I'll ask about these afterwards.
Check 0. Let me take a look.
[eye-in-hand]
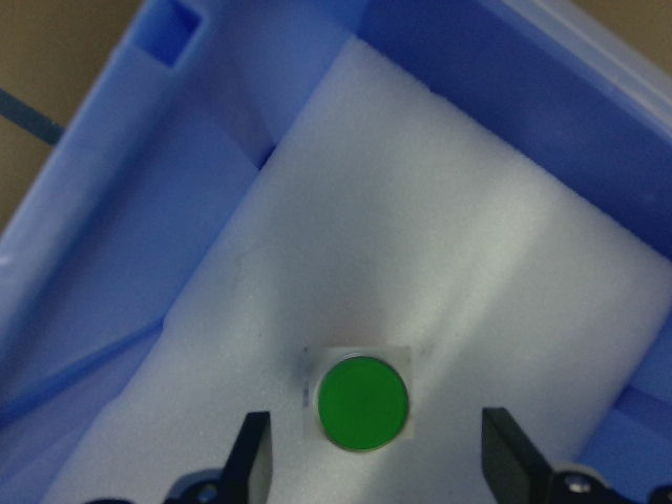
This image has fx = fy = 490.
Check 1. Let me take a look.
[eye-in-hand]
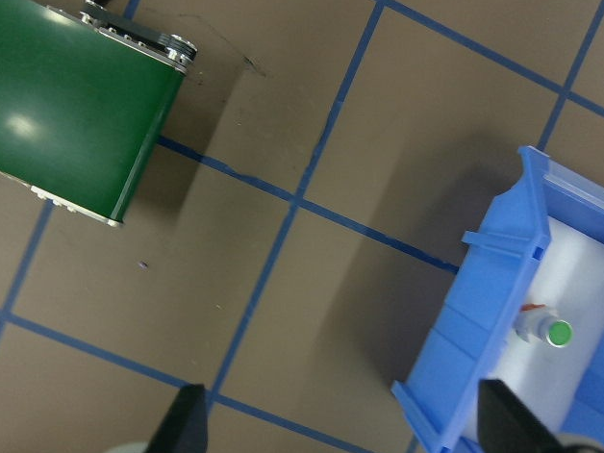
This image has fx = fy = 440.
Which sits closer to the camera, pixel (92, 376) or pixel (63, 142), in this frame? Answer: Pixel (63, 142).
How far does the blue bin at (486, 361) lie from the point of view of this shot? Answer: 15.4 inches.
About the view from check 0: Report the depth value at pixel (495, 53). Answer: 6.7 inches.
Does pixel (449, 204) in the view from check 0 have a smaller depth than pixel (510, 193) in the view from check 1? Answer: Yes.
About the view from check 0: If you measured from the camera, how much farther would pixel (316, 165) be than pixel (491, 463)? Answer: 2.7 inches.
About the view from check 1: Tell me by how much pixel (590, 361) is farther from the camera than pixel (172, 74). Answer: 4.0 inches.
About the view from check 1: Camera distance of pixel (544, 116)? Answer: 20.0 inches.
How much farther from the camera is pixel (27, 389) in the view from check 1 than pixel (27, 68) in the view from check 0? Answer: 10.8 inches.
